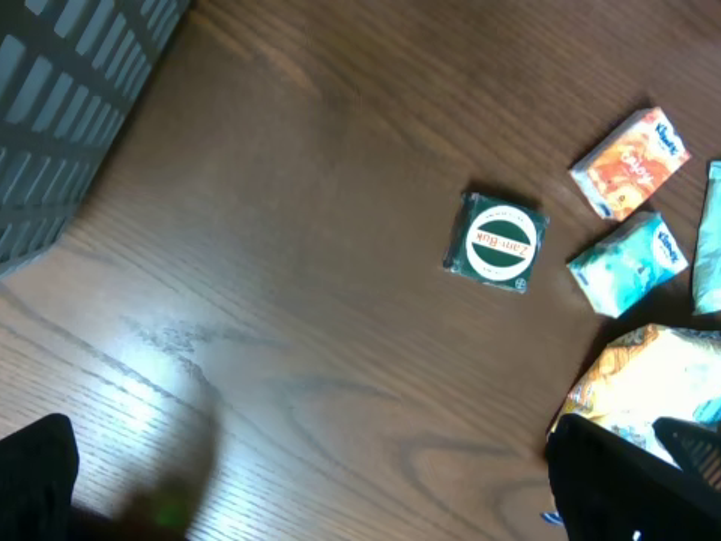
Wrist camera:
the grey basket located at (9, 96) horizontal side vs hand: left
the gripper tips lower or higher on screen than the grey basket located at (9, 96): lower
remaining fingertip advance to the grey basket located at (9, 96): 107mm
